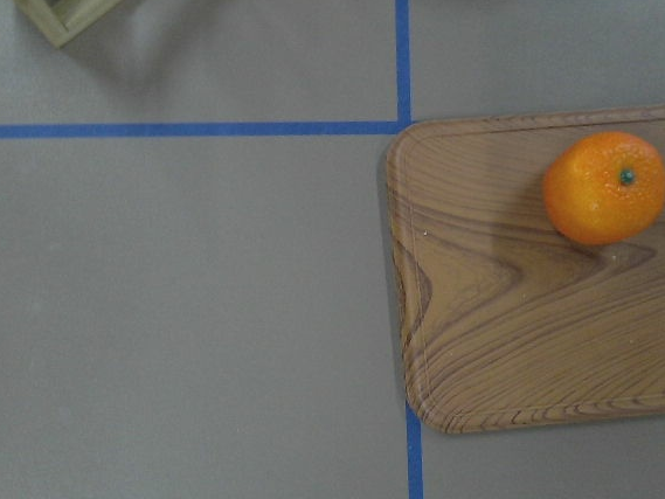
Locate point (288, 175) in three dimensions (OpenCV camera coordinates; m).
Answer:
(-0.032, -0.053, 0.395)

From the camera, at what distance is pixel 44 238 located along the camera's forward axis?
0.386 m

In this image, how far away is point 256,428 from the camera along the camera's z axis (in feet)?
1.221

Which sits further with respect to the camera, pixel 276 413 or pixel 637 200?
pixel 276 413

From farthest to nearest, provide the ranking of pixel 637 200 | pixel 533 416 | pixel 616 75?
pixel 616 75
pixel 533 416
pixel 637 200

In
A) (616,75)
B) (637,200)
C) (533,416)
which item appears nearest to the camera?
(637,200)

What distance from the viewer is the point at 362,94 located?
40.4 centimetres

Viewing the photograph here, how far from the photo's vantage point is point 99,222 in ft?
1.274

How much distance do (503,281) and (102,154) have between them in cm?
29.9

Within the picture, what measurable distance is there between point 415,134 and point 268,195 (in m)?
0.114

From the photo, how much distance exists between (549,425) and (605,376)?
0.051m

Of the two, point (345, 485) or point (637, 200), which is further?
point (345, 485)

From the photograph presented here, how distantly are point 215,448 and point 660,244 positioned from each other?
342 mm

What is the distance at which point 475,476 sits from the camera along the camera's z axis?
37.0 cm

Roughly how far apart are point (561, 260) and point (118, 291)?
0.311m

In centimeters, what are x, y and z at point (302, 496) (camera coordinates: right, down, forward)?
(-2.1, 16.8, 36.7)

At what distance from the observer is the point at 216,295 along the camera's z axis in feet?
1.258

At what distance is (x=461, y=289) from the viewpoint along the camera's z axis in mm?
375

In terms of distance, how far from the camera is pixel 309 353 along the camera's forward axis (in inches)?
14.93

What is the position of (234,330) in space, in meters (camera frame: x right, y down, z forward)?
(-0.069, 0.057, 0.381)

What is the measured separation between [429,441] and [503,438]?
2.01 inches

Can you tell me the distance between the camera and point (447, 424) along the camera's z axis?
14.33 inches
